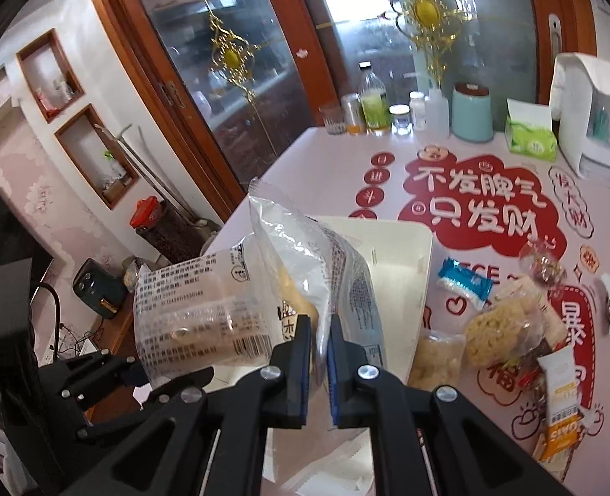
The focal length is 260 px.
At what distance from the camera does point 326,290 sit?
11.4 centimetres

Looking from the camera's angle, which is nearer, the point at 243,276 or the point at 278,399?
the point at 278,399

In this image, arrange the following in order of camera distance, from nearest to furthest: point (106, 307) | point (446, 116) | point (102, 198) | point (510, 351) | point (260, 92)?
point (510, 351) < point (446, 116) < point (260, 92) < point (106, 307) < point (102, 198)

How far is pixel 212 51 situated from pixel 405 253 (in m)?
0.932

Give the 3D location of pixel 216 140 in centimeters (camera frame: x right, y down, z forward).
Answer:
(-41.3, -49.4, 106.4)

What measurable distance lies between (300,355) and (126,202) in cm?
162.3

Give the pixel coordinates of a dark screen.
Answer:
[4, 238]

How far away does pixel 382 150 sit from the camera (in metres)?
0.568

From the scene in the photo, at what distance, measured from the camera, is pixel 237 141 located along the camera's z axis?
103.0 centimetres

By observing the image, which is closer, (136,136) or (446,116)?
(446,116)

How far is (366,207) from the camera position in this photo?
0.456 m

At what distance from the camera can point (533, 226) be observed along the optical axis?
305 millimetres

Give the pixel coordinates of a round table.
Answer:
(463, 175)

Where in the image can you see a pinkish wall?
[43,167]

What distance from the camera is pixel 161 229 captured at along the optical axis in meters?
1.216

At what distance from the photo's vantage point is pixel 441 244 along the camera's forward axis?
0.355 m

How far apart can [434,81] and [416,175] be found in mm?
314

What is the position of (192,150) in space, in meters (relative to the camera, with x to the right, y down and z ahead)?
(-0.552, -0.473, 1.102)

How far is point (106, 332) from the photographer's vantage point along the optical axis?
1.051 m

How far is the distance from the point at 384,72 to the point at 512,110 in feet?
1.156
